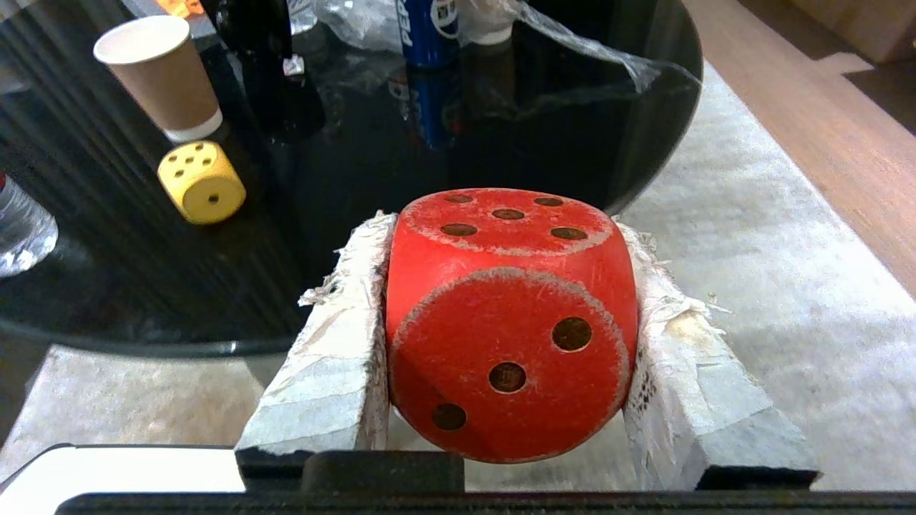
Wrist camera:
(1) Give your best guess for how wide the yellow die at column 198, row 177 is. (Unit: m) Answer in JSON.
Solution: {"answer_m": 0.052}
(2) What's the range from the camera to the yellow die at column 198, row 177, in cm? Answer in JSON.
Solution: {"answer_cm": 36.2}
